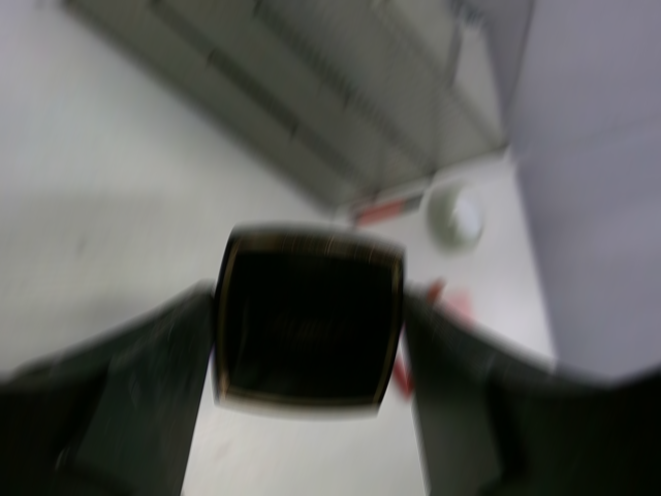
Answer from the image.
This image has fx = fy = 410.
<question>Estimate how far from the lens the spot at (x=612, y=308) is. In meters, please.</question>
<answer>0.609 m</answer>
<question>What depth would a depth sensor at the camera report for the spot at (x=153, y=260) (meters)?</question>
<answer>0.255 m</answer>
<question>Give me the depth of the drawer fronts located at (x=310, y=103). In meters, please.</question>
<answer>0.244 m</answer>
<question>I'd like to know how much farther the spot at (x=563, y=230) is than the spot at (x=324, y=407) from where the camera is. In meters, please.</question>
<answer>0.503 m</answer>
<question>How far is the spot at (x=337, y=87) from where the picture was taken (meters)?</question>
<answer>0.226 m</answer>
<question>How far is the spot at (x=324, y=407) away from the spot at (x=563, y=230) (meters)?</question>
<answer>0.642 m</answer>
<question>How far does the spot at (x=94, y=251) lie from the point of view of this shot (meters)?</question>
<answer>0.234 m</answer>
